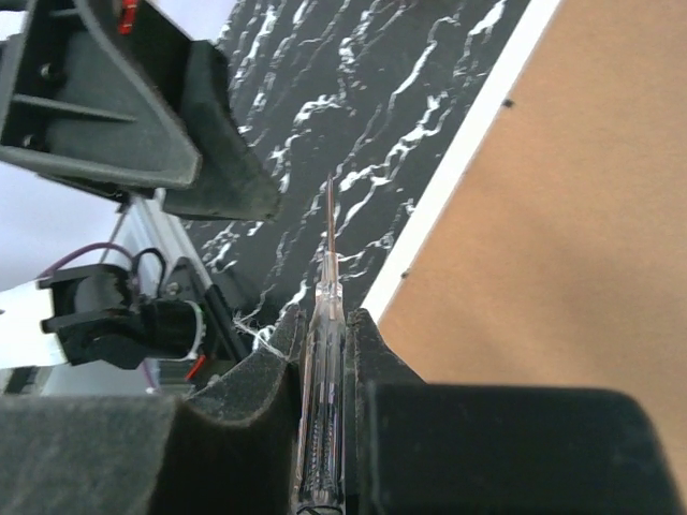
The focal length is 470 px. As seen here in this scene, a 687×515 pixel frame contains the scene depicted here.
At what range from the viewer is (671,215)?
21.9 cm

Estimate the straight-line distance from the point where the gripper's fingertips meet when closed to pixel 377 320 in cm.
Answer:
17.8

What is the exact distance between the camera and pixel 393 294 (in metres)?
0.319

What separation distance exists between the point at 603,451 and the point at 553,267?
24.3 centimetres

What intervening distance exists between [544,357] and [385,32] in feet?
0.998

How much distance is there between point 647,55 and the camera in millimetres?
238

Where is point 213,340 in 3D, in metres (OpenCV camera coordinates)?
(-0.137, 0.088, 0.492)

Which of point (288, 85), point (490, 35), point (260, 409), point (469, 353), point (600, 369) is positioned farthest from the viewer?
point (288, 85)

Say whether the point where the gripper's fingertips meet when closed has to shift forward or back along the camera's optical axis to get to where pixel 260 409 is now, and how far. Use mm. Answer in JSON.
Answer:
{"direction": "back", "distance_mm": 82}

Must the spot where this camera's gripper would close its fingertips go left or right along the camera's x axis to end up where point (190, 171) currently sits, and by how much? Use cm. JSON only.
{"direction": "left", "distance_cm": 5.1}

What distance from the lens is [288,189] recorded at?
45.7 centimetres

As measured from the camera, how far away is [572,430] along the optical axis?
0.031 metres

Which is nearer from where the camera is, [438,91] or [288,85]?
[438,91]

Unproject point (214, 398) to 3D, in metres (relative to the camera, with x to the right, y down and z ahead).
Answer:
(-0.021, 0.023, 0.075)

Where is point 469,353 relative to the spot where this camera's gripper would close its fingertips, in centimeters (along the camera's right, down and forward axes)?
(8.0, 3.9, 12.7)

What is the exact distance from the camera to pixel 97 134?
183 mm

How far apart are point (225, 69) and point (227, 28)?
0.392 meters

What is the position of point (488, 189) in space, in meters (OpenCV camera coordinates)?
(0.090, -0.042, 0.287)

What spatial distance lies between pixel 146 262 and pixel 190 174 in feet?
1.683

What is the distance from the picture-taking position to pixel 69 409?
1.30 inches

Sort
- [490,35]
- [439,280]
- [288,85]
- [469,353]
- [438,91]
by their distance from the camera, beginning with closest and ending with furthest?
[469,353] < [439,280] < [490,35] < [438,91] < [288,85]

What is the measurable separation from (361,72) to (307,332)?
1.153 feet

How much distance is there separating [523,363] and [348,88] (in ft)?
0.947

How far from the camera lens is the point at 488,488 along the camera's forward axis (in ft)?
0.096

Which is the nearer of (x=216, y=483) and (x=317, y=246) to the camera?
(x=216, y=483)

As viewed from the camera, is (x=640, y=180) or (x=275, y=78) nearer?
(x=640, y=180)

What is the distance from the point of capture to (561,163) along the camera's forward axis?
25.9 centimetres
